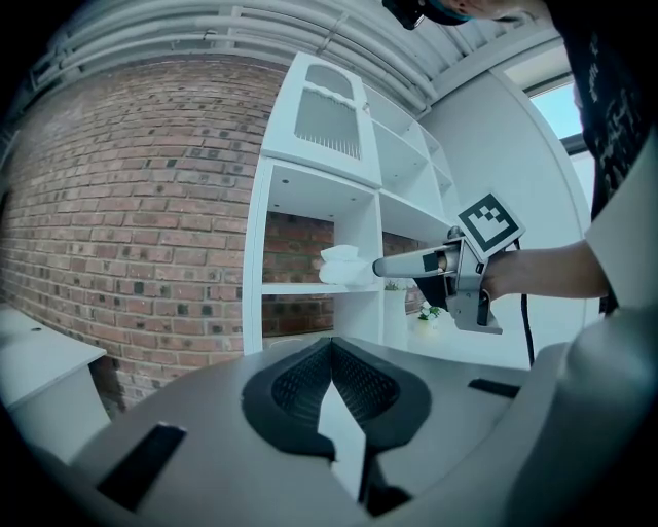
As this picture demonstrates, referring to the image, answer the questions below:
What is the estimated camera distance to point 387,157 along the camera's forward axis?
615 millimetres

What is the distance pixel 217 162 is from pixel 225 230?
0.29m

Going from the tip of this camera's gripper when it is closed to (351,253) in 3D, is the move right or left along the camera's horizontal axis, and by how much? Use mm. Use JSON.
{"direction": "right", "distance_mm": 41}

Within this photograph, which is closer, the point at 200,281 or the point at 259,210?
the point at 259,210

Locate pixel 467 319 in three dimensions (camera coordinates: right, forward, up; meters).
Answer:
(0.165, 0.143, -0.068)

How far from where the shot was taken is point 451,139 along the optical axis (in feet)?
2.90

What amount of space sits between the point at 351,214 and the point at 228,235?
1.373ft

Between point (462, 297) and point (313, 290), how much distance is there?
228 mm

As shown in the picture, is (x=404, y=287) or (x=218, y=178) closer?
(x=404, y=287)

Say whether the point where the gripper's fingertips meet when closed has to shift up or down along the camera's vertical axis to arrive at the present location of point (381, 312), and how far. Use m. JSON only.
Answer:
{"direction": "down", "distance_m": 0.065}

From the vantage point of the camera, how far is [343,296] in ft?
1.58

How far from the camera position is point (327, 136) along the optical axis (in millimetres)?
323

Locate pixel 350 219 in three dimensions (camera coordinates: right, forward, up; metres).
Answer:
(0.066, 0.475, 0.135)

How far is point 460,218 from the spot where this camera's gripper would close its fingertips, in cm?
17.5

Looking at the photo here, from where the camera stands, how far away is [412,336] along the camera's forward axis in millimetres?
630

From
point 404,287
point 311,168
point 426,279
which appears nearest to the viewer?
point 426,279

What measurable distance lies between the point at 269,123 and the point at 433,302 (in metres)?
0.46

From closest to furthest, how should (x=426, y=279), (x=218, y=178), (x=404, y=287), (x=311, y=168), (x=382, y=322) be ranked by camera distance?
(x=426, y=279) < (x=311, y=168) < (x=382, y=322) < (x=404, y=287) < (x=218, y=178)

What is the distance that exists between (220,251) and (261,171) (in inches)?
13.58

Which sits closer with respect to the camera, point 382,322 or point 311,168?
point 311,168

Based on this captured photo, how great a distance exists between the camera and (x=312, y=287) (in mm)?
280

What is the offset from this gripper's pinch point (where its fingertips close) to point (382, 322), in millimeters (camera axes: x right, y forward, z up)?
(122, 239, -91)

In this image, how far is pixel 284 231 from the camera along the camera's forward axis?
0.57 m

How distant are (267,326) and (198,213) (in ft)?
1.53

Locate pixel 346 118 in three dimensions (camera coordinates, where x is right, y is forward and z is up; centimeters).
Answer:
(5.3, 36.1, 42.6)

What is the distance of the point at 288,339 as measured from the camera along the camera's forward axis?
449 mm

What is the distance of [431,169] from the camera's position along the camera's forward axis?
1.943 ft
